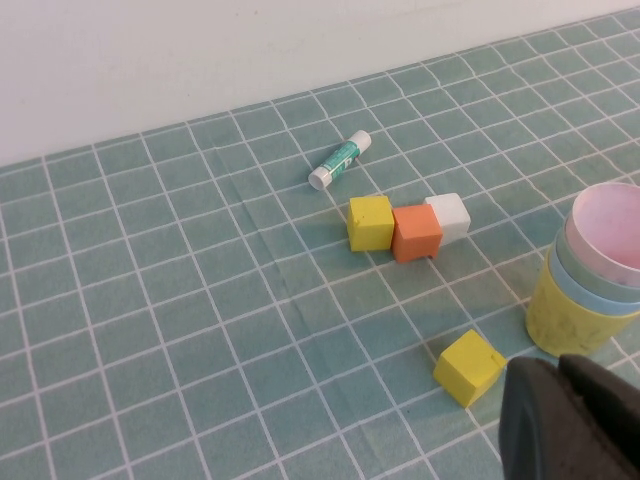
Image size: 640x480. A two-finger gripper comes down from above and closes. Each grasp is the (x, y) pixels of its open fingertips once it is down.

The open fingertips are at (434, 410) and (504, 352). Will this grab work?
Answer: No

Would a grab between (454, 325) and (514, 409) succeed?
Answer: Yes

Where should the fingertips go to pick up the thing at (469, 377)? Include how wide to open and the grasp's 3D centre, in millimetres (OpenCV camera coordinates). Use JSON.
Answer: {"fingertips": [[442, 347], [499, 397]], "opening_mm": 55, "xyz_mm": [112, 95, 461]}

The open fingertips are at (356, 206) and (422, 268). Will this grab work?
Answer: Yes

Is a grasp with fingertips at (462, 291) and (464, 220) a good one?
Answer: No

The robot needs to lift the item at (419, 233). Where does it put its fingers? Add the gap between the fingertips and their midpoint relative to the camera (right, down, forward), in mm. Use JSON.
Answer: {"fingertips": [[347, 212], [402, 270]], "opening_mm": 78, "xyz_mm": [46, -5, 536]}

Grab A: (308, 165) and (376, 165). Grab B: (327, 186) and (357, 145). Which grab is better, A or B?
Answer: A

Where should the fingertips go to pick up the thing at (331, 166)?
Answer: [[325, 156], [357, 174]]

